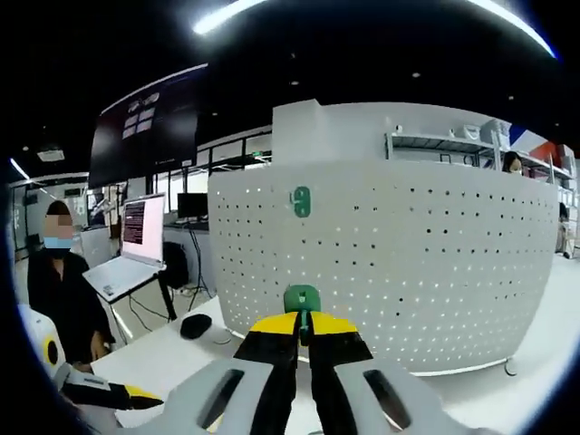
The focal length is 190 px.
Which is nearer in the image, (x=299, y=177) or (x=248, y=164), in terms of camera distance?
(x=299, y=177)

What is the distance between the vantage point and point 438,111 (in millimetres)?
1957

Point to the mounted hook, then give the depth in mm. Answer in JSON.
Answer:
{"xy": [302, 202], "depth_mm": 280}

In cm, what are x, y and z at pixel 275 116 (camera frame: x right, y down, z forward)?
(-42.6, -176.8, 282.5)

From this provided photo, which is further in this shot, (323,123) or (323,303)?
(323,123)

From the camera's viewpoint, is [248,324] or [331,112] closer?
[248,324]

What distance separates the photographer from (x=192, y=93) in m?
0.41

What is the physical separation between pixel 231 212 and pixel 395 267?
11.47 inches

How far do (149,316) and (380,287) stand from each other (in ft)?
7.10

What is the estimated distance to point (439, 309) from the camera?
210 mm

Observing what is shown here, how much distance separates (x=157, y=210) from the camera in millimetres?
508

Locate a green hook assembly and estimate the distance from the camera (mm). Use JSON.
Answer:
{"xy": [302, 298], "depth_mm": 122}

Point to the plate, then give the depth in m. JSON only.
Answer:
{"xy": [391, 263], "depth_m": 0.238}

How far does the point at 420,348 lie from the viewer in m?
0.23

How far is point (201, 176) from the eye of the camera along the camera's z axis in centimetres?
419.9

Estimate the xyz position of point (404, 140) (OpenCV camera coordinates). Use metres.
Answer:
(1.260, -0.997, 1.944)

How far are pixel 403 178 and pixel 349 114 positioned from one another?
2825 millimetres

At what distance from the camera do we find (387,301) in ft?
0.80

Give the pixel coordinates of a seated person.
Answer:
[58, 298]

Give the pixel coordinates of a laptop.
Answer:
(128,263)

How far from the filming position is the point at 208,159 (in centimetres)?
404.1

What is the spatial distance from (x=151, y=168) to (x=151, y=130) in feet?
0.41
